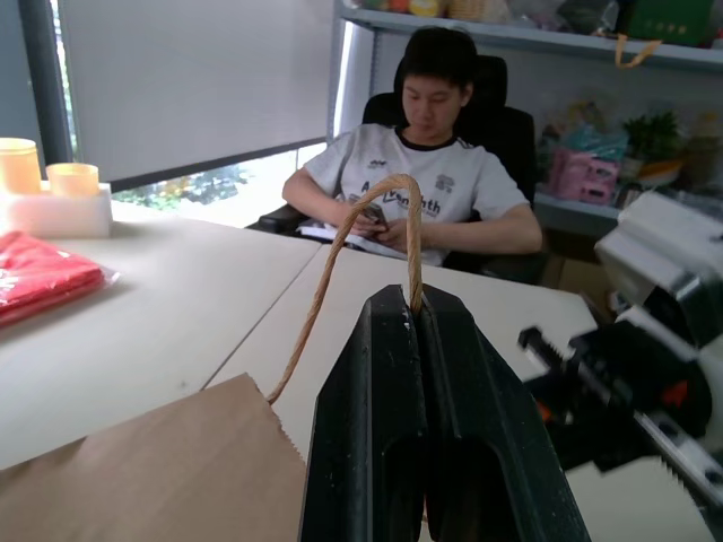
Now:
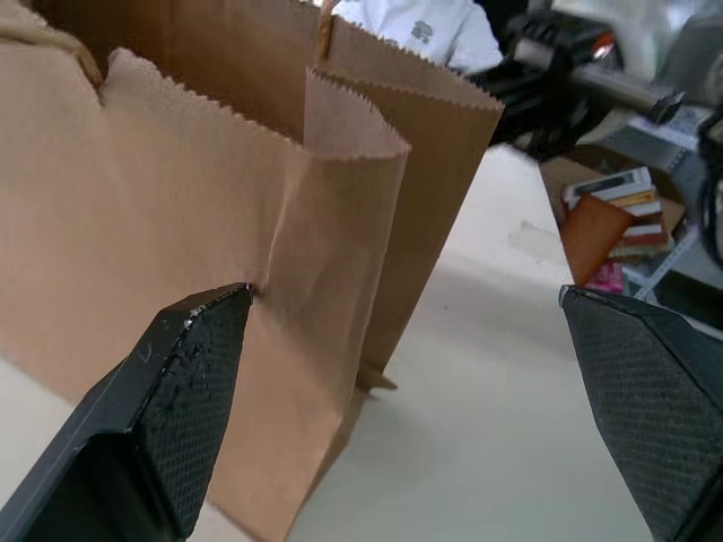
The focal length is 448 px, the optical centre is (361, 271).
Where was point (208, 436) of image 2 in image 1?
on the gripper
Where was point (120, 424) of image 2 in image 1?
on the gripper
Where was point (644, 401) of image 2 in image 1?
on the gripper
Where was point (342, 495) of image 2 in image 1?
out of view
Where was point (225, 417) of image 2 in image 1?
on the gripper
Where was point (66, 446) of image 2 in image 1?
on the gripper
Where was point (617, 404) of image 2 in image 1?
on the gripper
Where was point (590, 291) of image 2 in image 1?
on the gripper
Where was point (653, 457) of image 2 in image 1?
on the gripper
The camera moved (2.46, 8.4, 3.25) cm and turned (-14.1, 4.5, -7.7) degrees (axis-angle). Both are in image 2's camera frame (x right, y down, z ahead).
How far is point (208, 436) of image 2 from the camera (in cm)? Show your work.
Same point in image 1: it moves with the camera, so can't triangulate
Estimated depth ≈ 7.3 cm
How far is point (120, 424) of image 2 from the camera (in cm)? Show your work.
Same point in image 1: it moves with the camera, so can't triangulate
Estimated depth ≈ 5.6 cm
